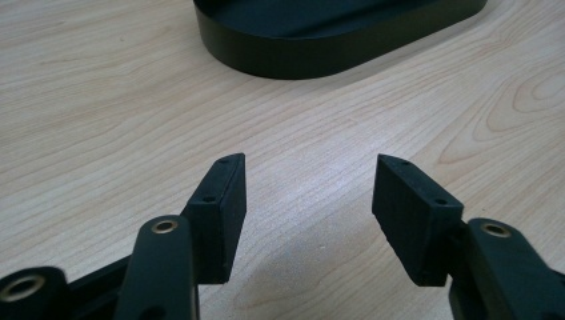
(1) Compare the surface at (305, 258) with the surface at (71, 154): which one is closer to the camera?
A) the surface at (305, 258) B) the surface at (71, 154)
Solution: A
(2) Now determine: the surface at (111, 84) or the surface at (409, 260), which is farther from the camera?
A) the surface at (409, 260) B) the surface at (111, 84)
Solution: B
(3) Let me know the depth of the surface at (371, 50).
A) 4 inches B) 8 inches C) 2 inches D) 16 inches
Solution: B
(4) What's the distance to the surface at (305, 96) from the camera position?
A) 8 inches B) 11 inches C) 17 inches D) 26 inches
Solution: A
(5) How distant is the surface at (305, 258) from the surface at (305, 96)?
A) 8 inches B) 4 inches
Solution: B
